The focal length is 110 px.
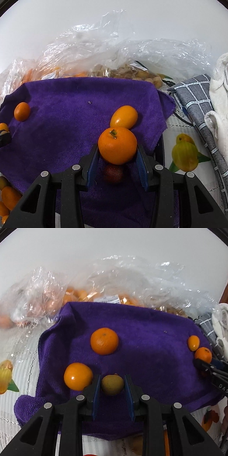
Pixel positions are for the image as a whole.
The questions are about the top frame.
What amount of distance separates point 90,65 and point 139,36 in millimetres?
119

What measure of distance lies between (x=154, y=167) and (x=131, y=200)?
0.177 ft

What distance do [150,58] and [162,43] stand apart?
3.9 centimetres

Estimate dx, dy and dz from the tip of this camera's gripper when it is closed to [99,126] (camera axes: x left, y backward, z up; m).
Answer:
(0.027, -0.030, 0.024)

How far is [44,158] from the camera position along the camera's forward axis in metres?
0.12

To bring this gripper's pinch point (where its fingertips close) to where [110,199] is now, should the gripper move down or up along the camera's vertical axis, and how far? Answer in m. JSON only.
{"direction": "down", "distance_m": 0.048}

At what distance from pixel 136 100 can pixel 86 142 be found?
0.346 feet

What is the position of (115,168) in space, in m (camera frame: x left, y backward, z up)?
(-0.001, -0.099, -0.055)

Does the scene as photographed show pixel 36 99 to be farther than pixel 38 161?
Yes

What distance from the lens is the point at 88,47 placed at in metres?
0.22

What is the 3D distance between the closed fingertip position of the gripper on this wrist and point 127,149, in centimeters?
3.3

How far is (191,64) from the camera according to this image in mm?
158

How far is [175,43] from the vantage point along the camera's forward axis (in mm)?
132

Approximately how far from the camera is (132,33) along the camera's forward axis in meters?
0.17

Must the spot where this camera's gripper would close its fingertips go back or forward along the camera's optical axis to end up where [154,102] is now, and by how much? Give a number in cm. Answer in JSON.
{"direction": "forward", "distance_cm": 2.2}

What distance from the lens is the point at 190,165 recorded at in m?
0.11

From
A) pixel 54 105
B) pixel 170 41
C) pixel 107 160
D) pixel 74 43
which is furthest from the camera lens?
pixel 74 43

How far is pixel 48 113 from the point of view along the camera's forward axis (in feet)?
0.59

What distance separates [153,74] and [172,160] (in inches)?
7.31

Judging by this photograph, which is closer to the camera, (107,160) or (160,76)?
(107,160)

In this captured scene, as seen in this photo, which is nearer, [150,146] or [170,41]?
[150,146]

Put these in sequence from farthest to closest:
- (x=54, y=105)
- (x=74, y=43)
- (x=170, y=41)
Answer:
(x=74, y=43)
(x=54, y=105)
(x=170, y=41)

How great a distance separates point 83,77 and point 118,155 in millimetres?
162

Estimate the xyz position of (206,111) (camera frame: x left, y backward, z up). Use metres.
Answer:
(-0.157, -0.134, 0.008)

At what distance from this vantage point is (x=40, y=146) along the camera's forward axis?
0.13m

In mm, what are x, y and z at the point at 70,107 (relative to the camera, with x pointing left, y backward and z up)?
(80, -187, 12)

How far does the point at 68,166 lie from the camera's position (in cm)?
11.6
